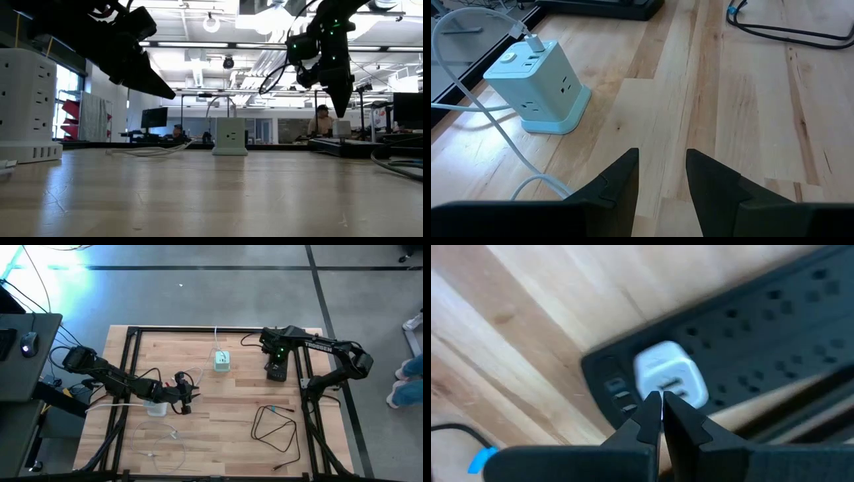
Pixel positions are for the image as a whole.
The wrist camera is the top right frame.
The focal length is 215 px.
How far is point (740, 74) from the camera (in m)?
0.280
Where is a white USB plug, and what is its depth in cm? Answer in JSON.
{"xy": [532, 41], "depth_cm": 22.3}
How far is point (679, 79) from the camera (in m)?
0.293
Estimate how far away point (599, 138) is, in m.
0.254
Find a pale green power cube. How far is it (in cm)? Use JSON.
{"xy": [537, 86], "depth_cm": 21.9}
